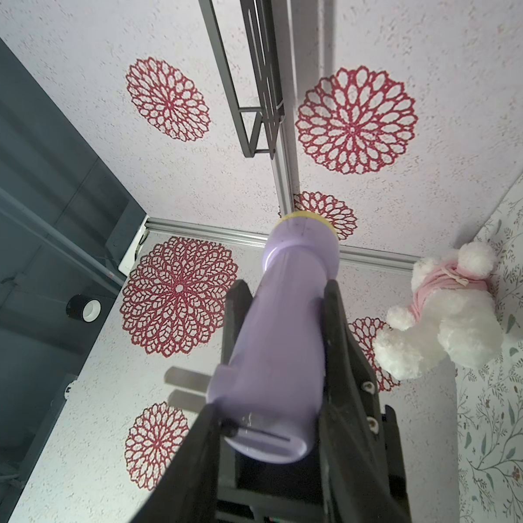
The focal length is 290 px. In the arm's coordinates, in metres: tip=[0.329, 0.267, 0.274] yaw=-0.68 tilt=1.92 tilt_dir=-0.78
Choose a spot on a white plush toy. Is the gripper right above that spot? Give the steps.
White plush toy: at (448, 322)
Going straight down, the gripper lands at: (296, 432)
Offset right in the picture ~ 0.348 m
Offset up in the picture ~ 0.144 m
Picture right, in the arm's axes = (cos(yaw), sin(yaw)) = (cos(-0.68), sin(-0.68)) = (0.778, -0.629)
Picture up, in the arm's axes = (-sin(yaw), cos(yaw)) = (0.629, 0.778)
Move = offset right * picture right + offset up * picture up = 0.348 * (0.778, -0.629) + 0.144 * (0.629, 0.778) = (0.361, -0.107) m
New position = tip + move = (0.329, 0.267) + (0.361, -0.107) = (0.690, 0.160) m
Distance to move = sqrt(0.361**2 + (-0.107)**2) = 0.377 m
Lined up (within 0.02 m)? 0.377 >= 0.02, so no
